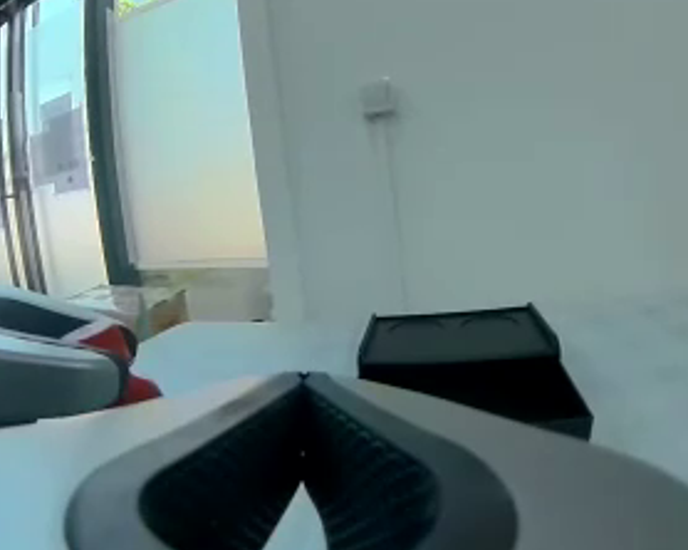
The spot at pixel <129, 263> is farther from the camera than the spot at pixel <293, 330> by 81.5cm.
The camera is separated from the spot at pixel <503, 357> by 42.8cm.
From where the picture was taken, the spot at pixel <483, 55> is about 78.8cm away.
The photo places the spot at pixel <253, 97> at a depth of 93.2cm.
